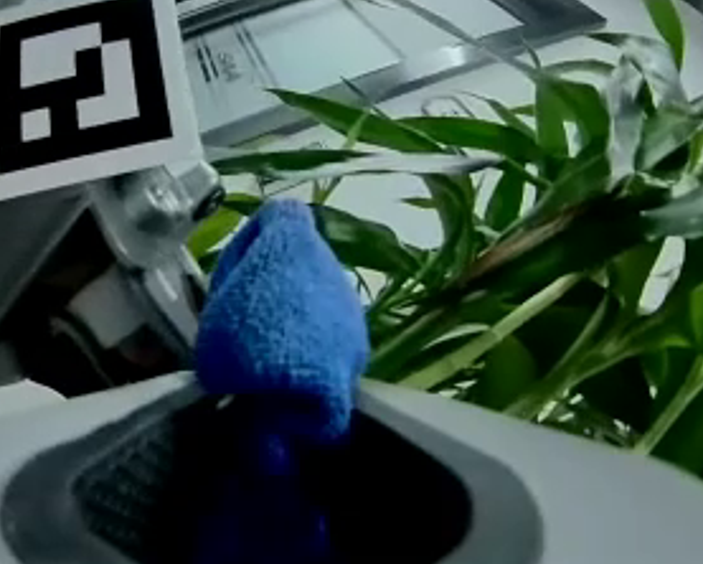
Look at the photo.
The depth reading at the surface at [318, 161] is 20.7 centimetres.
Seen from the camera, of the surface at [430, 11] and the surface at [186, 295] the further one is the surface at [430, 11].
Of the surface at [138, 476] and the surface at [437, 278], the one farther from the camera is the surface at [437, 278].
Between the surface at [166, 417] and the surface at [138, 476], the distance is 1.4 centimetres.
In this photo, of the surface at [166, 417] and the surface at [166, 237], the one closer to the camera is the surface at [166, 417].
